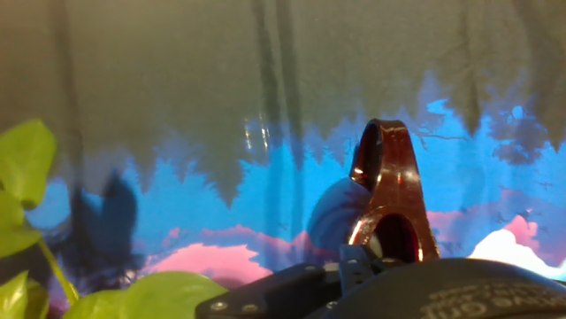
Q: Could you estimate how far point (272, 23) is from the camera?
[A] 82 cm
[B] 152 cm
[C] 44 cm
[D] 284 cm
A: C
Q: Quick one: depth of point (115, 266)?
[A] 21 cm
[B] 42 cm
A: B
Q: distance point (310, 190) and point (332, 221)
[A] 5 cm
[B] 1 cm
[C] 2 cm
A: A
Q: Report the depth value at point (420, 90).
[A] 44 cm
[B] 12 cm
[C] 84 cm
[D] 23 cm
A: A
